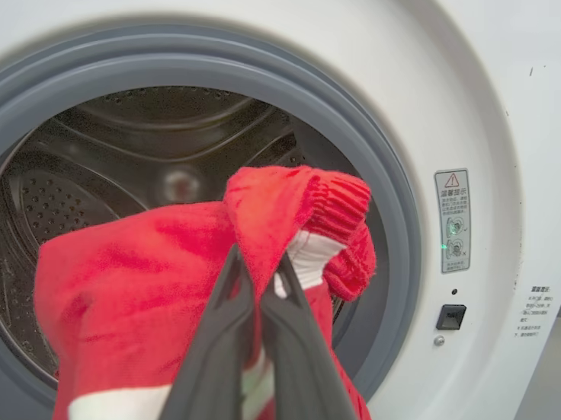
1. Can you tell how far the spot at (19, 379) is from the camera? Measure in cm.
It's 28.5 cm away.
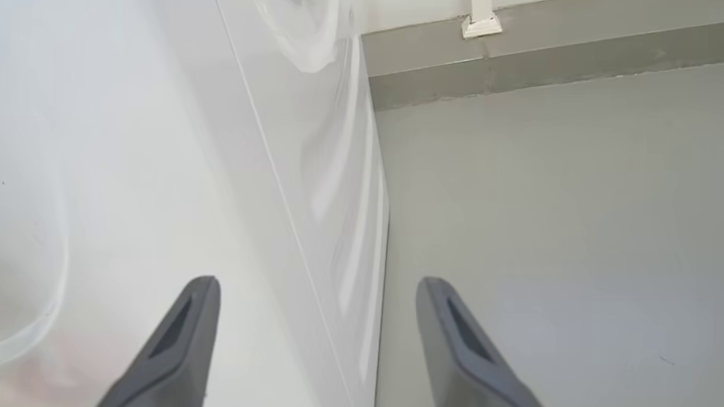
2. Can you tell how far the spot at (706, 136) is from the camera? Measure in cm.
It's 74.5 cm away.
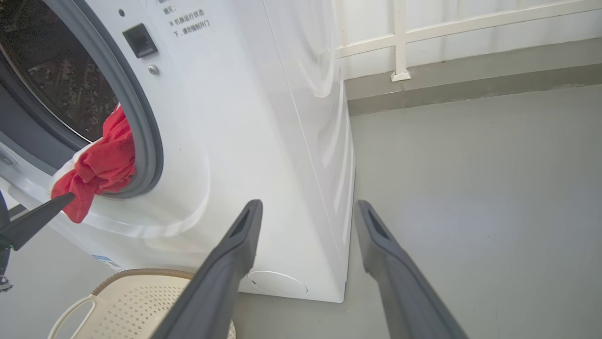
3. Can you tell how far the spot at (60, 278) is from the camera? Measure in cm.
It's 67.4 cm away.
